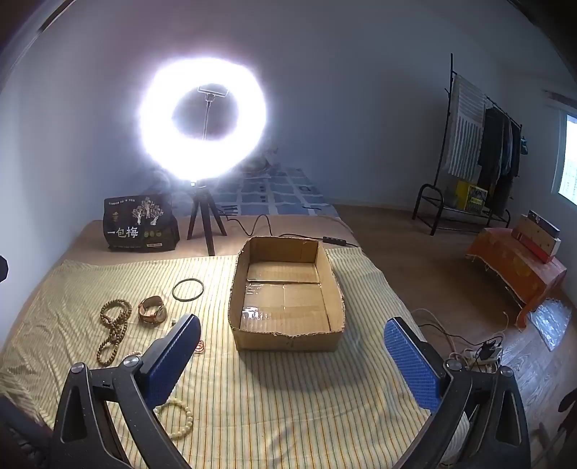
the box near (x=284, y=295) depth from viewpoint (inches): 17.0
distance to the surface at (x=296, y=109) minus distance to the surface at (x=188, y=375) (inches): 48.8
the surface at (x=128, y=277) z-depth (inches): 16.7
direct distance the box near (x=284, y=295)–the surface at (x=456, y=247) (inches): 68.8
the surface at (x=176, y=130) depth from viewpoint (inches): 16.0
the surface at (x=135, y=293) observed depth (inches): 15.3
